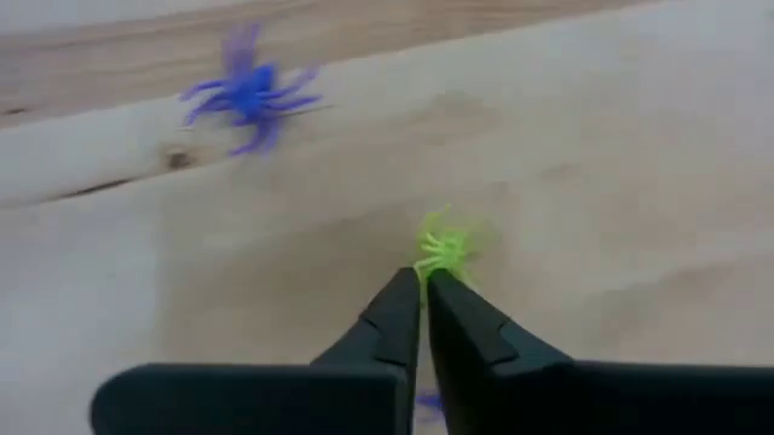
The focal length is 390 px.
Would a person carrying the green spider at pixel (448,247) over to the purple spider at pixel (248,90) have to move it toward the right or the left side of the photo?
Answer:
left
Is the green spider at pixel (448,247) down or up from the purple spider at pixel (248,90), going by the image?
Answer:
down
